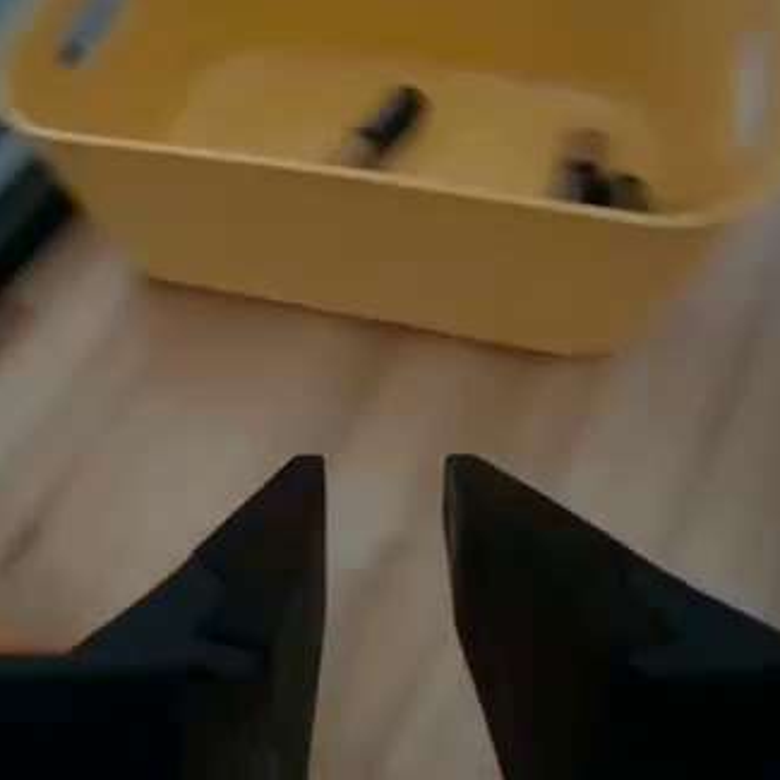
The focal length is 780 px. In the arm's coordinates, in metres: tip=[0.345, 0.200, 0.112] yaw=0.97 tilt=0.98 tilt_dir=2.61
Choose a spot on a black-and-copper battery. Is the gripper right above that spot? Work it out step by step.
Black-and-copper battery: pixel (380, 135)
Going straight down, the gripper lands at: (392, 678)
Gap right in the picture ~ 0.008 m
Gap up in the picture ~ 0.176 m
Picture right, in the arm's axes = (cos(yaw), sin(yaw)) = (cos(0.97), sin(0.97)) = (0.565, 0.825)
Picture up, in the arm's axes = (-sin(yaw), cos(yaw)) = (-0.825, 0.565)
Move = gap right * picture right + gap up * picture up = 0.008 * (0.565, 0.825) + 0.176 * (-0.825, 0.565) = (-0.141, 0.106) m
Goal = tip + move = (0.345, 0.200) + (-0.141, 0.106) = (0.204, 0.306) m
Length of the move = sqrt((-0.141)**2 + 0.106**2) = 0.176 m
Lined up (within 0.02 m)? 0.176 >= 0.02, so no
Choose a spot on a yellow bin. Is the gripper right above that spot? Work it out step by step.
Yellow bin: pixel (202, 49)
Going straight down, the gripper lands at: (392, 678)
Gap right in the picture ~ -0.058 m
Gap up in the picture ~ 0.224 m
Picture right, in the arm's axes = (cos(yaw), sin(yaw)) = (cos(0.97), sin(0.97)) = (0.565, 0.825)
Picture up, in the arm's axes = (-sin(yaw), cos(yaw)) = (-0.825, 0.565)
Move = gap right * picture right + gap up * picture up = -0.058 * (0.565, 0.825) + 0.224 * (-0.825, 0.565) = (-0.218, 0.079) m
Goal = tip + move = (0.345, 0.200) + (-0.218, 0.079) = (0.127, 0.279) m
Length of the move = sqrt((-0.218)**2 + 0.079**2) = 0.232 m
Lined up (within 0.02 m)? 0.232 >= 0.02, so no
